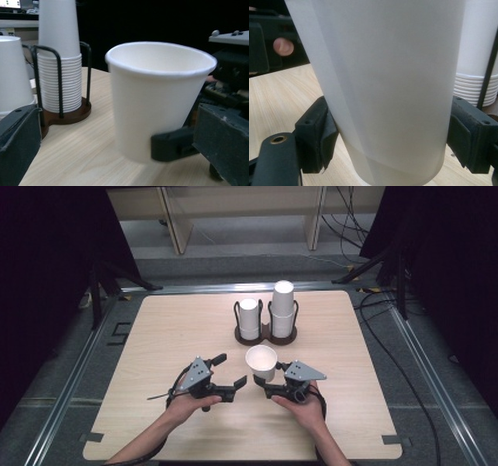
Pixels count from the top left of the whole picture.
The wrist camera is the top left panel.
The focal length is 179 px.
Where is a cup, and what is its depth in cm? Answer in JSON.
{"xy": [157, 98], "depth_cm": 12.4}
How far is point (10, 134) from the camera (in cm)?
7.0
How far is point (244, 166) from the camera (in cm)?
6.4
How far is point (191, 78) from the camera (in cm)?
11.8
